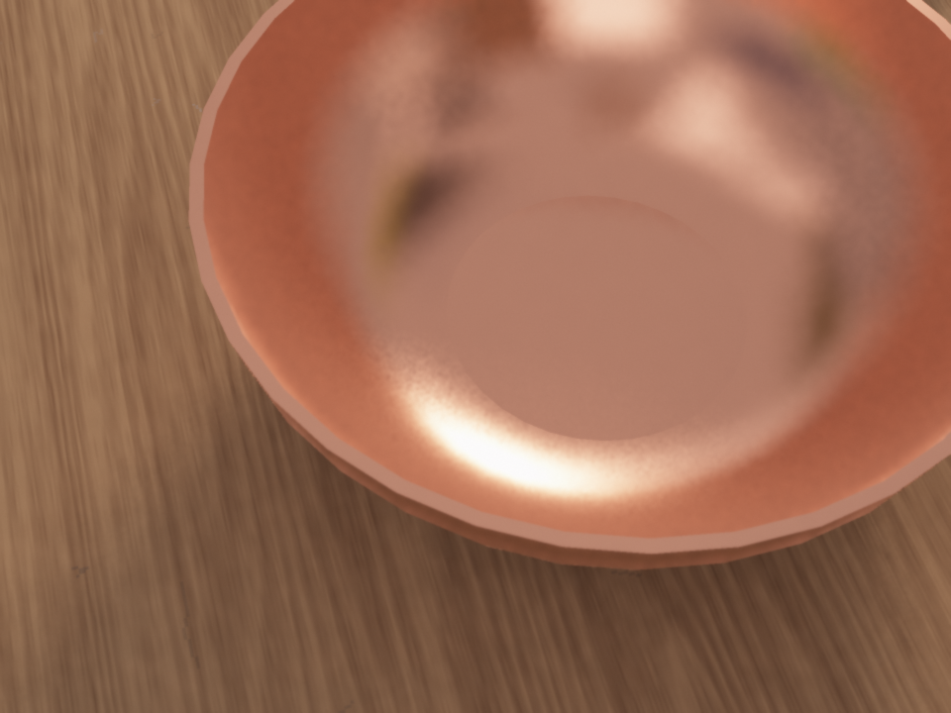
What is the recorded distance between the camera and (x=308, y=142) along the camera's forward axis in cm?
33.9

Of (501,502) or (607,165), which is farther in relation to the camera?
(607,165)

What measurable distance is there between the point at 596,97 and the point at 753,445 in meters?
0.105

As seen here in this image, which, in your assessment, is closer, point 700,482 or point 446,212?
point 700,482

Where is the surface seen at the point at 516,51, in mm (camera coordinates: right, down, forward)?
(11, -78, 366)

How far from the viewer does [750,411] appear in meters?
0.327

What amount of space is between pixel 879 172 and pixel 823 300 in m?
0.034

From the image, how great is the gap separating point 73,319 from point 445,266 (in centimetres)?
9.1

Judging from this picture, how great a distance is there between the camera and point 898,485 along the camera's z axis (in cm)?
25.8

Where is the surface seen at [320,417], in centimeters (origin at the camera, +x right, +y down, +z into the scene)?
(-3.2, 1.3, 29.3)

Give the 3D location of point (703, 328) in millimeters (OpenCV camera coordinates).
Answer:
(55, -7, 342)

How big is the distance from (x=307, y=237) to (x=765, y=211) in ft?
0.377

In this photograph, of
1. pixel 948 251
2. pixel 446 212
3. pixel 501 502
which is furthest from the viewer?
pixel 446 212

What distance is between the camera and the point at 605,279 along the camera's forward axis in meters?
0.349

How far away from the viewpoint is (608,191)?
364 mm

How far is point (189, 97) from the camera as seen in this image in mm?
386

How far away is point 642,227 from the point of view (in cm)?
35.9

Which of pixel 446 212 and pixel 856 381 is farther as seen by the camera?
pixel 446 212

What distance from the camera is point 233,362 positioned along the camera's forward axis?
338 millimetres

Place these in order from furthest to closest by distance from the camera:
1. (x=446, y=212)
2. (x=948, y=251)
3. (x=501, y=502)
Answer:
(x=446, y=212) > (x=948, y=251) > (x=501, y=502)

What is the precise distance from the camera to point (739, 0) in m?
0.357

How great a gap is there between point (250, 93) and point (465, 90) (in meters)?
0.065
